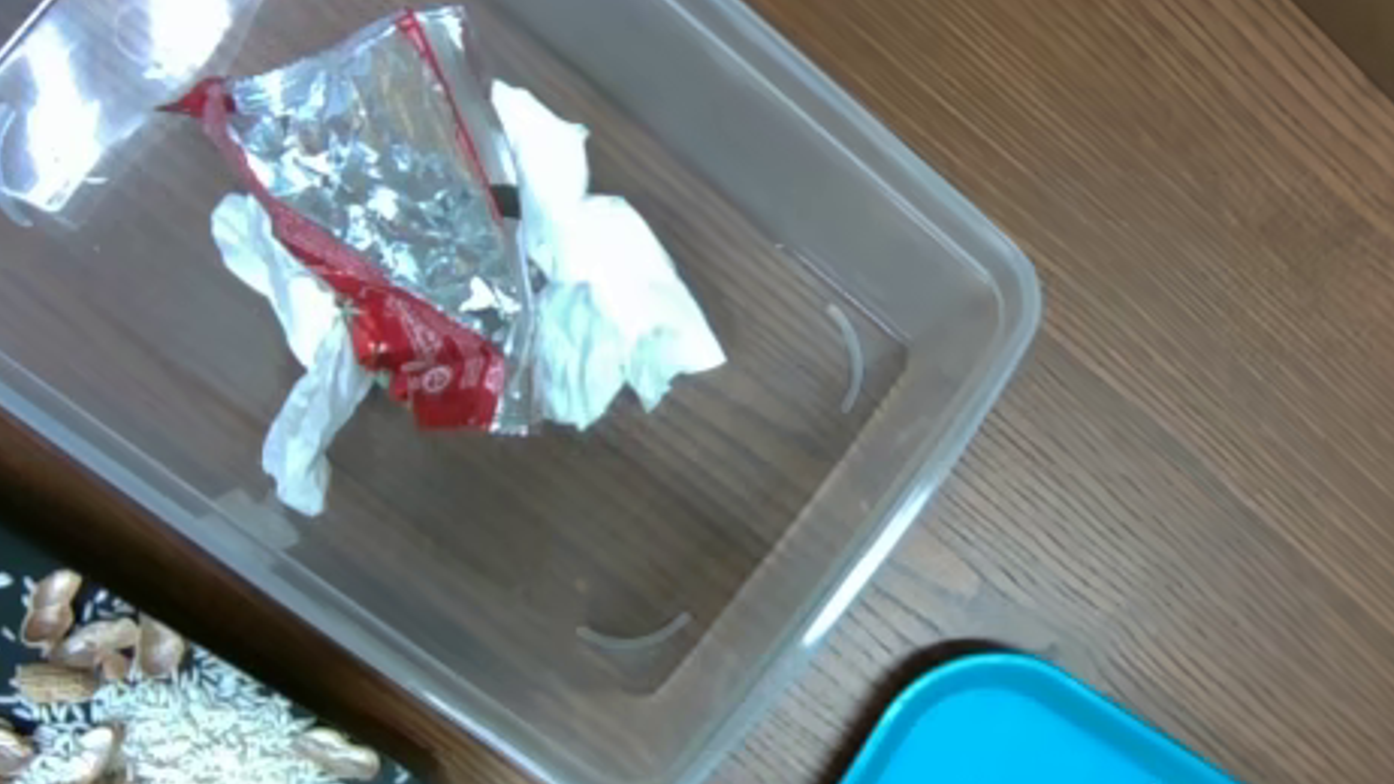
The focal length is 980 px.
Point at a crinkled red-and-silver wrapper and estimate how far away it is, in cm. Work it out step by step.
Pixel: (354, 134)
Opposite edges: (315, 55), (444, 425)
Size in the image = √((444 - 315)² + (425 - 55)²) = 392 px
Real size ≈ 10.8 cm
Distance from the camera = focal length · real size / size in the image = 980 · 10.8 / 392 = 27.0 cm
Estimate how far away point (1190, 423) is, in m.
0.377
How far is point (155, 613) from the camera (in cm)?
31.9
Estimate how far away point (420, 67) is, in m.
0.278
